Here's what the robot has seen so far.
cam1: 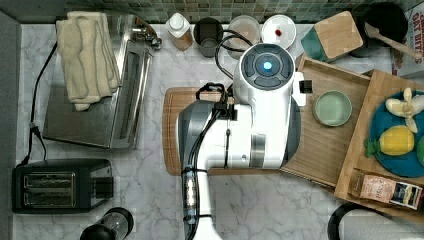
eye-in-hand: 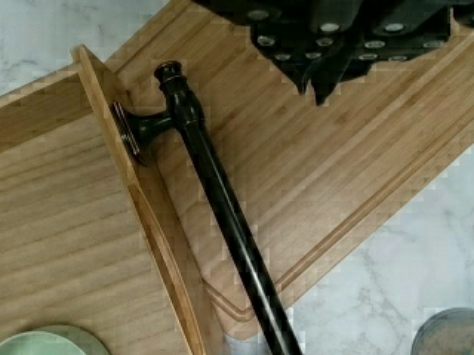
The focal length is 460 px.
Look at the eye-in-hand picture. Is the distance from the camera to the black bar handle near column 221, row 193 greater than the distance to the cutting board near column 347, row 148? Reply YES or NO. NO
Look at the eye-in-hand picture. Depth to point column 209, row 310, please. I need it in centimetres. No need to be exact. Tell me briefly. 40 cm from the camera.
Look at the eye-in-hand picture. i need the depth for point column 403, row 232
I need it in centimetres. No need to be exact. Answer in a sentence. Point column 403, row 232 sits about 44 cm away.
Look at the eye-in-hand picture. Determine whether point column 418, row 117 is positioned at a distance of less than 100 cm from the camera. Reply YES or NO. YES
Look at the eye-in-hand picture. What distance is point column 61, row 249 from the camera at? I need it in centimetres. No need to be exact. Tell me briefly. Depth: 43 cm.
